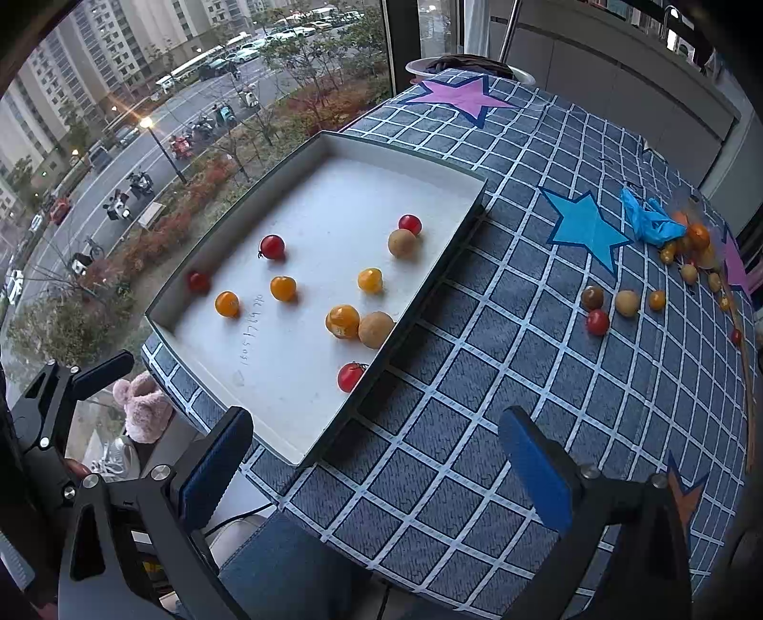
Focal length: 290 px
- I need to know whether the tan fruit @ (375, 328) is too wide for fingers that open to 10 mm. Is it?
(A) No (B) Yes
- B
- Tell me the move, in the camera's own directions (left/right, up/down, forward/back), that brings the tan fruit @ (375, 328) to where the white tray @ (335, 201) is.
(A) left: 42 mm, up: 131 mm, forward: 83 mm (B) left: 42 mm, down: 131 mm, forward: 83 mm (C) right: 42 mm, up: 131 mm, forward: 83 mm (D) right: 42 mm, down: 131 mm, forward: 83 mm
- A
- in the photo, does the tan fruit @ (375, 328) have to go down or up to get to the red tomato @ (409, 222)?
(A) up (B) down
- A
